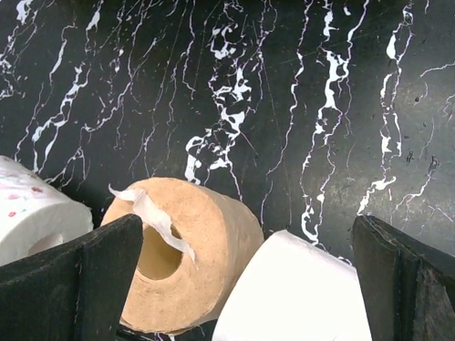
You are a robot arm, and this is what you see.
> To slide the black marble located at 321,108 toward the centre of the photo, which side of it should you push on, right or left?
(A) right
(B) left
(A)
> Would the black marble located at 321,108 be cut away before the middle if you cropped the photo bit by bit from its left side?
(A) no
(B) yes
(A)
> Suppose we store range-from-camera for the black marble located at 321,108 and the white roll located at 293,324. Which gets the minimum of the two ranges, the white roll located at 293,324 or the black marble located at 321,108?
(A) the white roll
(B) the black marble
(A)
